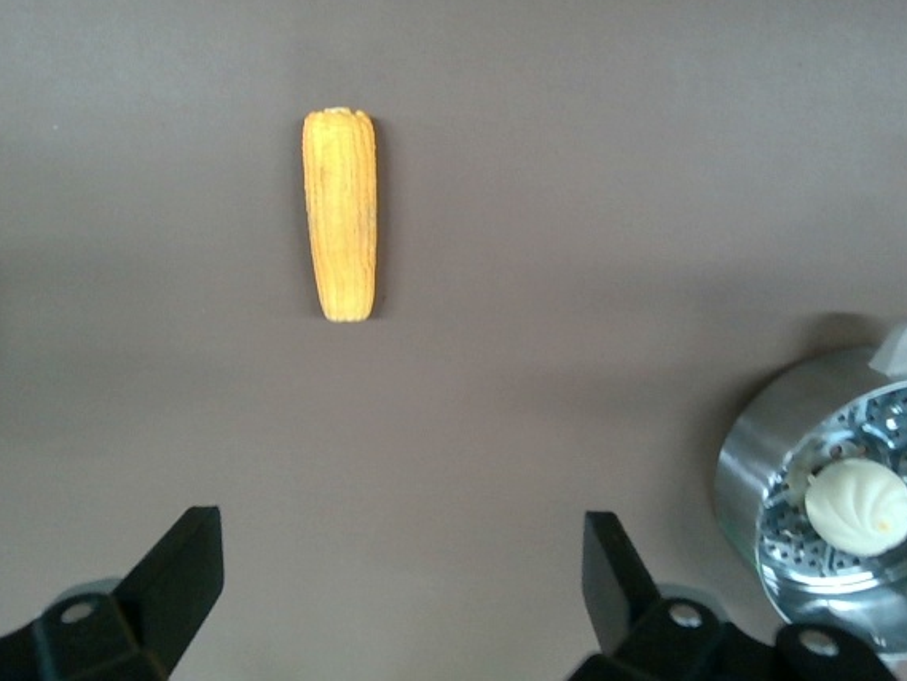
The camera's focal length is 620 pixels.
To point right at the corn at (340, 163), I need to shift 6.2 centimeters left and 12.3 centimeters up.
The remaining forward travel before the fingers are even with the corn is 28.0 centimeters.
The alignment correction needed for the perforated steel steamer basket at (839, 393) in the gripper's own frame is 30.2 centimeters right and 4.2 centimeters down.
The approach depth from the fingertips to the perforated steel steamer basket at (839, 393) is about 28.3 centimeters.
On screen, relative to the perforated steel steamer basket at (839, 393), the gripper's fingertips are lower.
